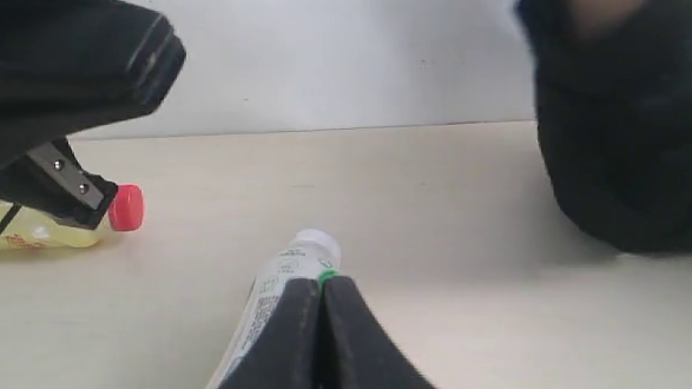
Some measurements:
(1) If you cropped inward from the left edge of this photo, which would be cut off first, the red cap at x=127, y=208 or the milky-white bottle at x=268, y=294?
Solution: the red cap
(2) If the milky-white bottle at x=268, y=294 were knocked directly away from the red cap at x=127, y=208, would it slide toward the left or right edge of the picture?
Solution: right
